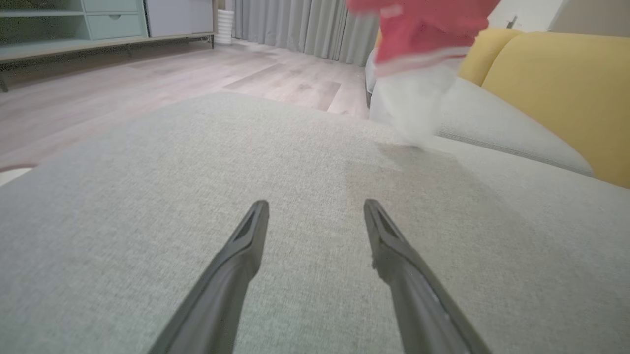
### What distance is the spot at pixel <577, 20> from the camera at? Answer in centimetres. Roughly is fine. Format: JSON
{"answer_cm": 118}

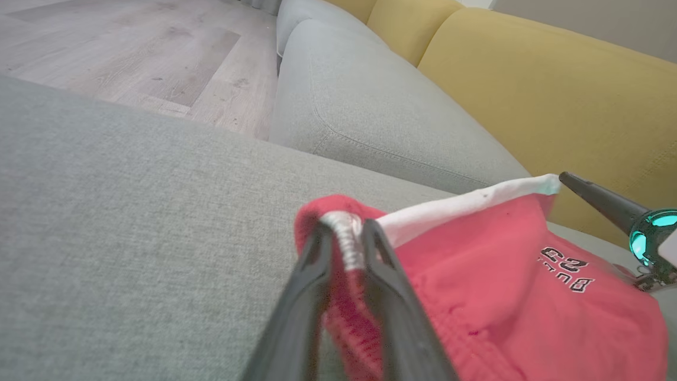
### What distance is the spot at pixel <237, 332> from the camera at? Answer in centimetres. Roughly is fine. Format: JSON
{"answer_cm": 11}

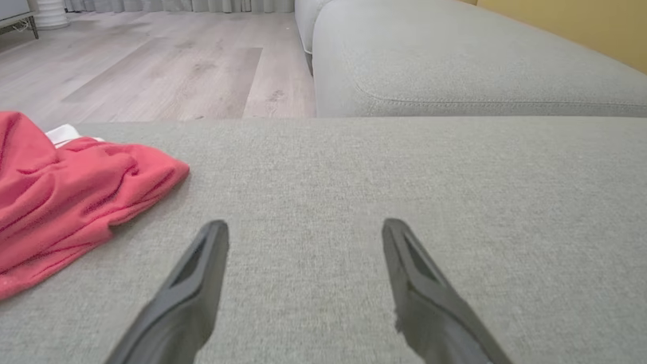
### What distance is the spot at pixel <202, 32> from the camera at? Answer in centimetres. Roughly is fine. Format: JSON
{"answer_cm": 260}

